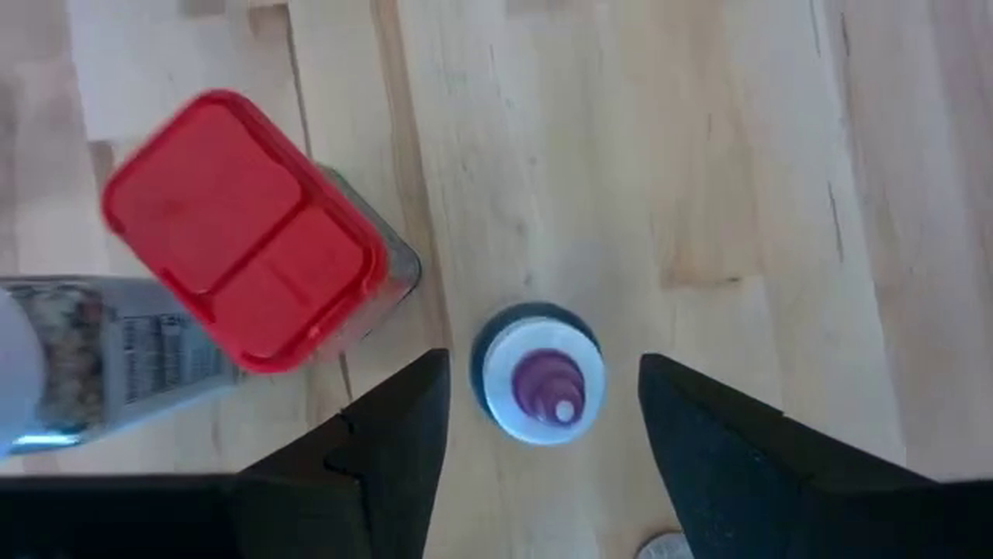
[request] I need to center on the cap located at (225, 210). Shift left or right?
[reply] left
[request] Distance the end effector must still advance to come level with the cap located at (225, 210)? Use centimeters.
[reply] 2.4
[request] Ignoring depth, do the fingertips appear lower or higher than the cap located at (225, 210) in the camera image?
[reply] lower
